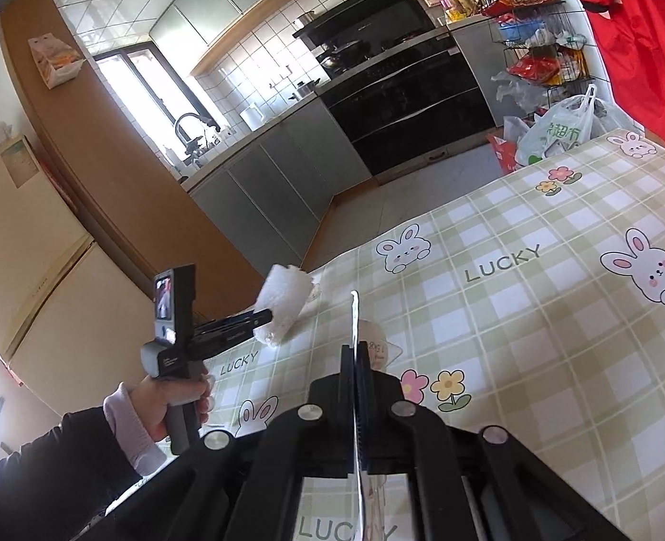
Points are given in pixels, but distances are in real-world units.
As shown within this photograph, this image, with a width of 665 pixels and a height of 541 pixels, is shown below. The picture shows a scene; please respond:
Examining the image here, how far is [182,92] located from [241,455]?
2829 mm

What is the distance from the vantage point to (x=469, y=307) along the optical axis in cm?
27.1

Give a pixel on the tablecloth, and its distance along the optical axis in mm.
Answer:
[565,333], 183 mm

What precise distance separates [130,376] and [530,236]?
0.945 meters

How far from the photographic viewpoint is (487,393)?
0.197 m

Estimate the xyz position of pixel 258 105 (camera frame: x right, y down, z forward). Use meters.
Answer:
(-0.664, -1.446, 2.245)

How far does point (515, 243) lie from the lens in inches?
11.38

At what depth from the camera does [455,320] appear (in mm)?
270

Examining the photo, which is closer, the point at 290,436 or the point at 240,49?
the point at 290,436

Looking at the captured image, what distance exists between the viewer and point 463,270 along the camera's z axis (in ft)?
1.022

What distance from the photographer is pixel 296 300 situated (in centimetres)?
41.4

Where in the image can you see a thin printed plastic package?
[354, 319]

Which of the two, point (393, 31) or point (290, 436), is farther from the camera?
point (393, 31)

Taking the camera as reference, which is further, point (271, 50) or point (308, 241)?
point (271, 50)

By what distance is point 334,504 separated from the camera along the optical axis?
19.4 centimetres

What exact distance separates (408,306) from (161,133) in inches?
90.47

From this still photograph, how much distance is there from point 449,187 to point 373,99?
73.1 cm

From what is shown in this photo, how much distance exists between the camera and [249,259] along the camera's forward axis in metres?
1.259

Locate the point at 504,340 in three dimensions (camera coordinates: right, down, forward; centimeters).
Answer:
(15.0, 6.0, 22.0)
